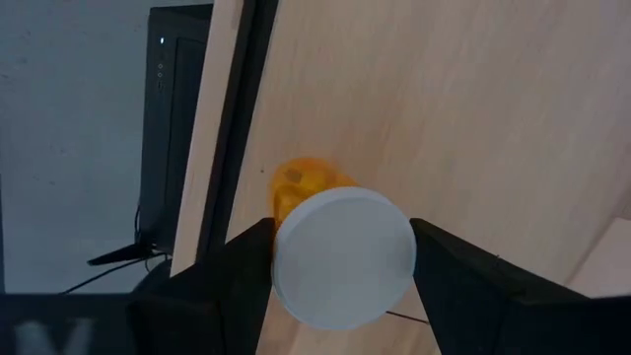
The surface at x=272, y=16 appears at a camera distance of 5.7 in.
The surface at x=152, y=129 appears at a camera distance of 21.5 in.
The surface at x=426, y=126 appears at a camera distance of 6.2 in.
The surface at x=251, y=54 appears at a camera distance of 6.2 in.
